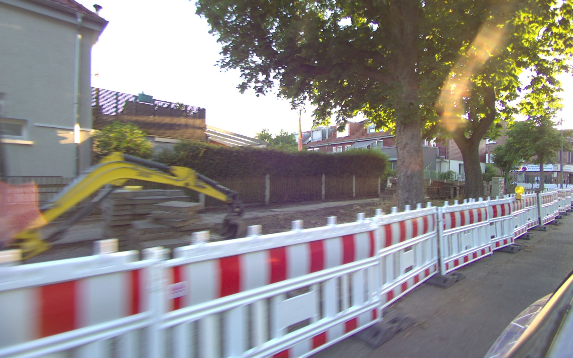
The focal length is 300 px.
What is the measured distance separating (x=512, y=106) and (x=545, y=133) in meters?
13.1

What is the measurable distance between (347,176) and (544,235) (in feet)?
26.1

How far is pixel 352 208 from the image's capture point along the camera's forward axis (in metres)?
9.27

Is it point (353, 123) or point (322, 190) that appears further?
point (353, 123)

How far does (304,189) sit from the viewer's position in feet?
41.6

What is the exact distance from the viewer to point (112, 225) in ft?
15.3

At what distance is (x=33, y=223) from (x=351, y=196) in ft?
42.7

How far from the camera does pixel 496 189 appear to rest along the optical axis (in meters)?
14.7

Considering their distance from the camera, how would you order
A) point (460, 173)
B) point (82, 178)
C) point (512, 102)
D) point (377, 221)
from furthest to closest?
point (460, 173)
point (512, 102)
point (377, 221)
point (82, 178)

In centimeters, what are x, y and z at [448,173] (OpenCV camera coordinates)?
(1333, -19, 2376)

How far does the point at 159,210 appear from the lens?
415cm

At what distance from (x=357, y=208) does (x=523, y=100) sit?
905cm

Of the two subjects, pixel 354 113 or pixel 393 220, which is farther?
pixel 354 113

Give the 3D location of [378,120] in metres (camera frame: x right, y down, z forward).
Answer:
(4.61, -2.53, 14.29)

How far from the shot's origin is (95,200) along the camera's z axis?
151 inches

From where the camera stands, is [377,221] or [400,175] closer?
[377,221]

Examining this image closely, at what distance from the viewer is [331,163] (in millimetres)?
13829

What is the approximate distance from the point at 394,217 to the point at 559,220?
23.6 ft

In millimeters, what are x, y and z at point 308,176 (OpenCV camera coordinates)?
(1098, 40, 12829)

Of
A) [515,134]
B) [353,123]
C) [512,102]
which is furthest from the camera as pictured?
[353,123]

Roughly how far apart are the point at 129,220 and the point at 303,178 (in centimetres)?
852

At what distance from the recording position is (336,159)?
13984 mm

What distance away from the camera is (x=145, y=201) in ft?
16.0
